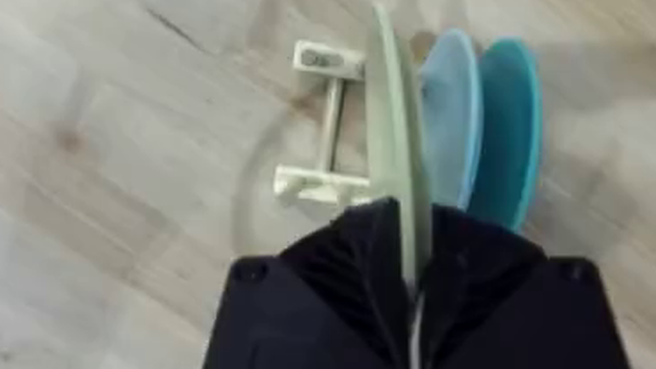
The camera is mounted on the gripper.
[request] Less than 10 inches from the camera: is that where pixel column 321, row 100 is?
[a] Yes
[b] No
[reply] b
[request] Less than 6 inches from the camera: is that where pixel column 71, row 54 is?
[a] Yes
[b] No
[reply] b
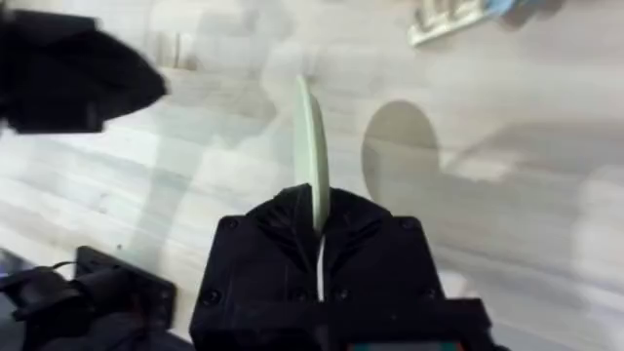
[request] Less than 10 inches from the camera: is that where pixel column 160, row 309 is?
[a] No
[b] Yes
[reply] a
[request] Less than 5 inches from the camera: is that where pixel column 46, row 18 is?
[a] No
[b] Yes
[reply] a
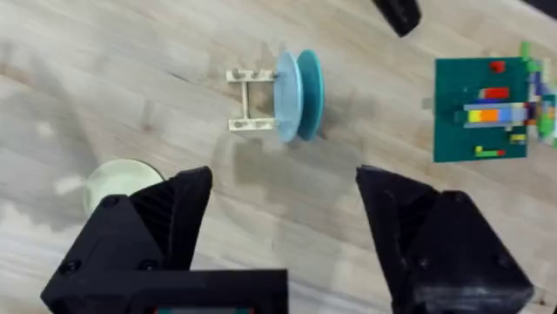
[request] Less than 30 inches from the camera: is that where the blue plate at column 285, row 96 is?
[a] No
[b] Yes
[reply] b
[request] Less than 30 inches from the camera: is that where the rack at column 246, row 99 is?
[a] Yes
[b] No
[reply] a
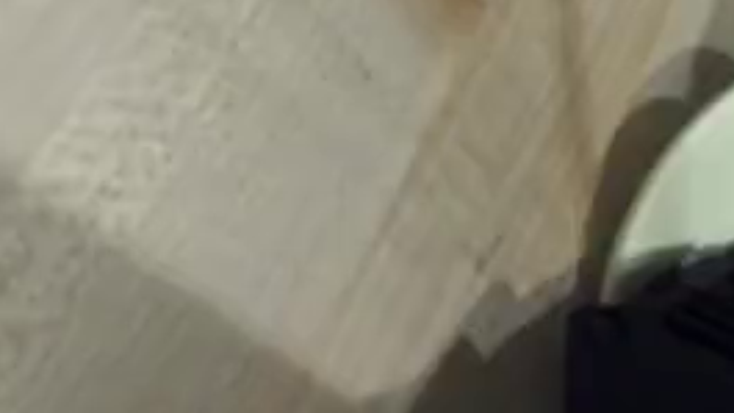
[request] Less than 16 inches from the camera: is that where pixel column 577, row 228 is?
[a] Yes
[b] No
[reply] a
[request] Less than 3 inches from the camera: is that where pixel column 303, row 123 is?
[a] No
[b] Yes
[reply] a
